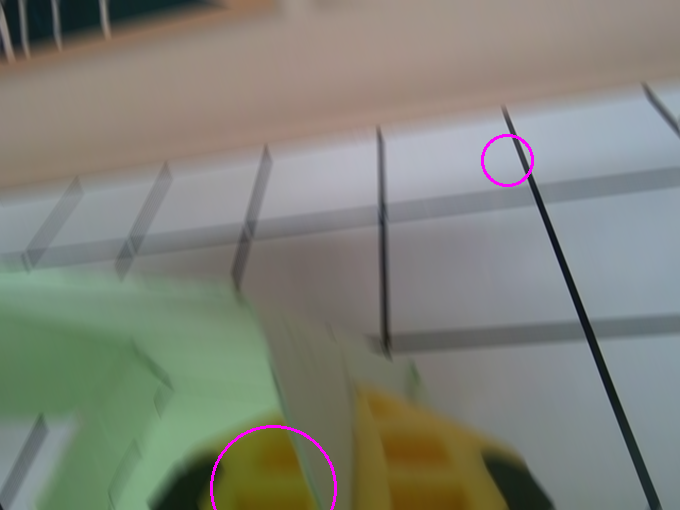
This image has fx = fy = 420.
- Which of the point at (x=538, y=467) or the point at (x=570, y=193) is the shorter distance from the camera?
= point at (x=538, y=467)
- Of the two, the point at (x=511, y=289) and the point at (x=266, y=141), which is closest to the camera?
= point at (x=511, y=289)
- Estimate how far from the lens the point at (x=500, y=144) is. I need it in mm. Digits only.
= 308
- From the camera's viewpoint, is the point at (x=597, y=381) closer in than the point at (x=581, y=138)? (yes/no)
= Yes
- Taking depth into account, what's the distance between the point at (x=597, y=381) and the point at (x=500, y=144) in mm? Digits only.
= 184
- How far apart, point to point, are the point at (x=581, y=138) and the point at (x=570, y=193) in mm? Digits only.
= 59
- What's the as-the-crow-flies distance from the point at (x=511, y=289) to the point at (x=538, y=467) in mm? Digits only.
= 91
